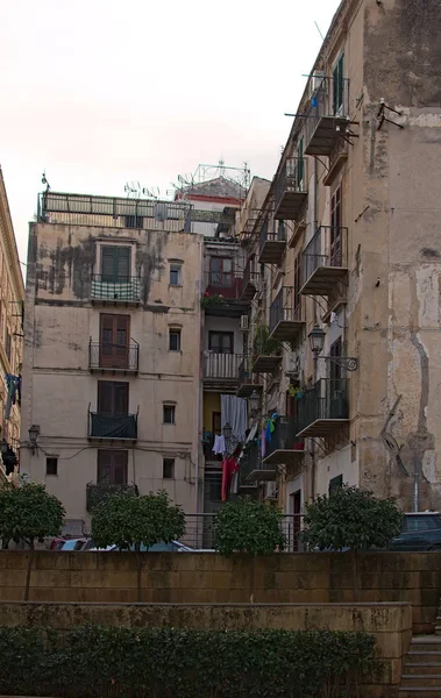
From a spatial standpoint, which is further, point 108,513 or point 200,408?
point 200,408

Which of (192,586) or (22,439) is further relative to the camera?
(22,439)

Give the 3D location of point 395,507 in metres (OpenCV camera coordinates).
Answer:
(3.22, 2.93, 21.98)

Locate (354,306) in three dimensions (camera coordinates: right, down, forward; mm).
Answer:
(3022, -959, 26875)

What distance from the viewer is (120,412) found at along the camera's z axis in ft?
153

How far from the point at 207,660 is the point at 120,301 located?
97.3ft

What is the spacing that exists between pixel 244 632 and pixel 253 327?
2724cm

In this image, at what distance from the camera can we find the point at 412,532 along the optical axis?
23469mm

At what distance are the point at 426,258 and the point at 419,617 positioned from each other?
27.6 ft

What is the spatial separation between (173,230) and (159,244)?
202 centimetres

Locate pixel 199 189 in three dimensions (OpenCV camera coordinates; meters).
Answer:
(-1.05, -8.03, 59.69)

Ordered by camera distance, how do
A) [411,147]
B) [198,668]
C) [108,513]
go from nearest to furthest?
1. [198,668]
2. [108,513]
3. [411,147]

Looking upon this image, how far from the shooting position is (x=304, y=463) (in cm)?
3212

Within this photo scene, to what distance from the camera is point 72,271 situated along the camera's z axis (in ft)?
155

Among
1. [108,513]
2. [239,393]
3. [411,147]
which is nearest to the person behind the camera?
[108,513]

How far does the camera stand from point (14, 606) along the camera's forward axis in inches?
760

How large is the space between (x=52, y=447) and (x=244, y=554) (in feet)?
77.5

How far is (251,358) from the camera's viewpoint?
42.5 metres

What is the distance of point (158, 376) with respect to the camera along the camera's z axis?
4712 cm

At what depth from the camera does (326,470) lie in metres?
29.2

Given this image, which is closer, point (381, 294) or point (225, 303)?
point (381, 294)

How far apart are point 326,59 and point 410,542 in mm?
13372

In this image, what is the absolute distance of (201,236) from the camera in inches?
1914
